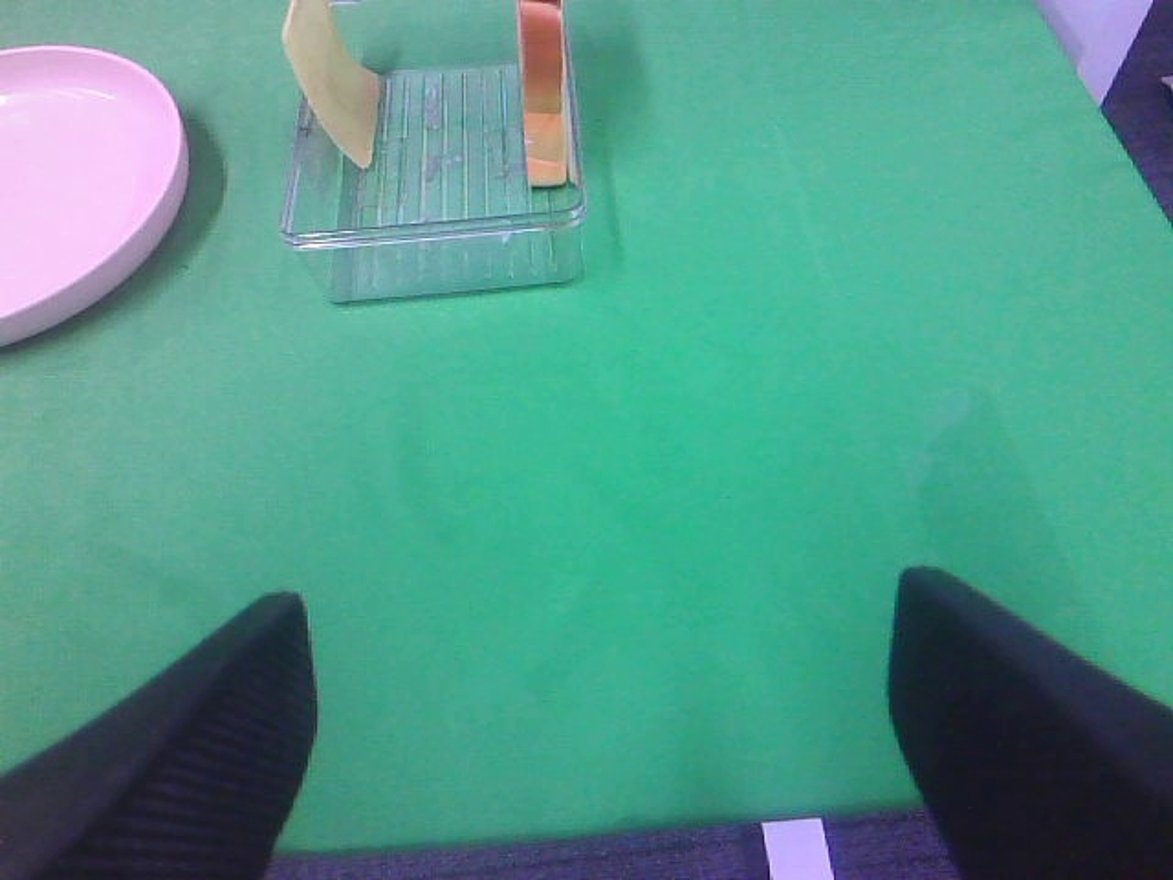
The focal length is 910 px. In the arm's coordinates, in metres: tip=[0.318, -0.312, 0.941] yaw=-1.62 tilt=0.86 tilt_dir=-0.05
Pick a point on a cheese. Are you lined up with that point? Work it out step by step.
Cheese: at (328, 83)
Going straight down, the gripper lands at: (572, 805)
Gap right in the picture ≈ -0.123 m
Gap up in the picture ≈ 0.338 m
Picture right, in the arm's axes = (cos(yaw), sin(yaw)) = (cos(-1.62), sin(-1.62)) = (-0.049, -0.999)
Picture up, in the arm's axes = (-sin(yaw), cos(yaw)) = (0.999, -0.049)
Move = gap right × picture right + gap up × picture up = -0.123 × (-0.049, -0.999) + 0.338 × (0.999, -0.049) = (0.344, 0.106) m
New position = tip + move = (0.318, -0.312) + (0.344, 0.106) = (0.662, -0.206) m
Distance to move = √(0.344² + 0.106²) = 0.360 m
Lined up (within 0.02 m)? 0.360 ≥ 0.02, so no
